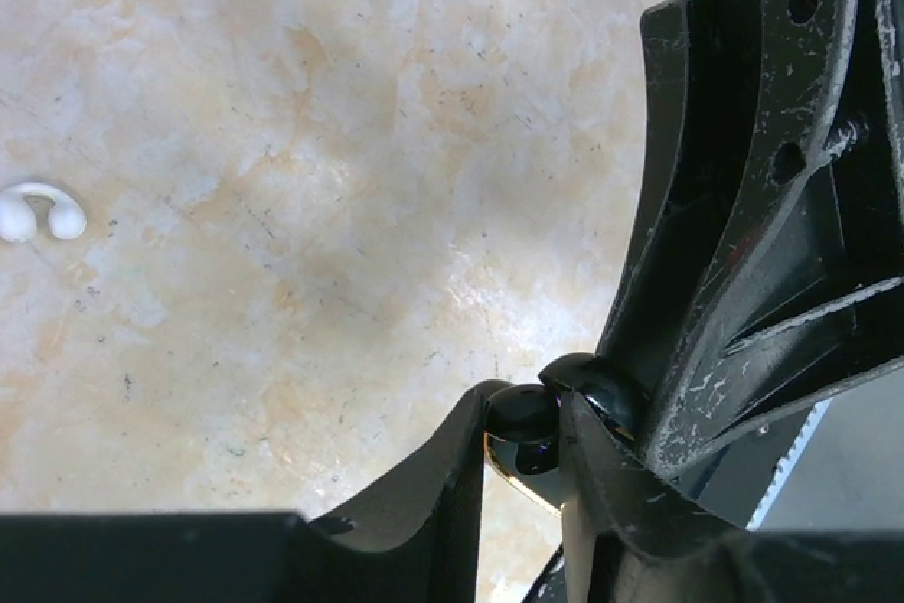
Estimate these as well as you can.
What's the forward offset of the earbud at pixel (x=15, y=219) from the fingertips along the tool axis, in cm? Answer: roughly 9.2 centimeters
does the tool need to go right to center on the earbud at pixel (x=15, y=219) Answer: no
